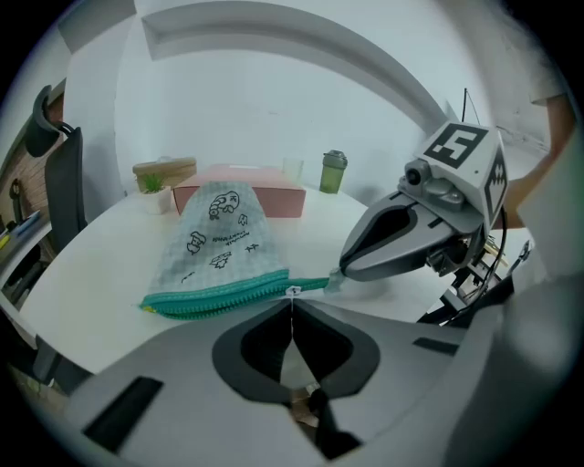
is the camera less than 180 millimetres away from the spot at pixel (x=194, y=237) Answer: Yes.
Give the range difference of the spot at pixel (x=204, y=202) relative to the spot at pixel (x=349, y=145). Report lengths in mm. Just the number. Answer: -482
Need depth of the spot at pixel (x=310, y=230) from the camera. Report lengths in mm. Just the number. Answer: 253
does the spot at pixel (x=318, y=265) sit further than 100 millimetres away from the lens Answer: Yes.
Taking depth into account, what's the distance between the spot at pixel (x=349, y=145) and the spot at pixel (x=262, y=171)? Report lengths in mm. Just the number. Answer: 573
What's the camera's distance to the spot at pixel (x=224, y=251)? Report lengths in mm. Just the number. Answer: 149
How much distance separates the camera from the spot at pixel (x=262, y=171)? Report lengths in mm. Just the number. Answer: 361
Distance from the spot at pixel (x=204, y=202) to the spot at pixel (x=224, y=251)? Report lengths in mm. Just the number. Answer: 71
